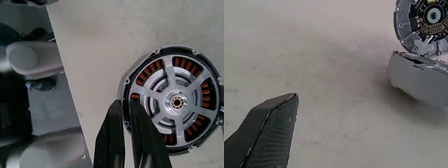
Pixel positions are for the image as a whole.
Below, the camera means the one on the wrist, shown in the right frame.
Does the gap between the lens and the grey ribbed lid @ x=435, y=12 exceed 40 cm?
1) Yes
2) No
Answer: 2
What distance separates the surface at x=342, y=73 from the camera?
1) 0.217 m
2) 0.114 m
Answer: 1
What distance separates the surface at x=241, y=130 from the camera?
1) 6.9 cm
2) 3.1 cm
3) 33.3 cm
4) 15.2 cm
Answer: 1
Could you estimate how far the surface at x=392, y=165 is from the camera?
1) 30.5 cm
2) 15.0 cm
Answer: 2
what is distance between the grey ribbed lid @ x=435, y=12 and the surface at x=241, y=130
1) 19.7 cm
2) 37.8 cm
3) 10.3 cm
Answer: 1
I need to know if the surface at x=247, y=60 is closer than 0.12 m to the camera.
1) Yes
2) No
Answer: 2
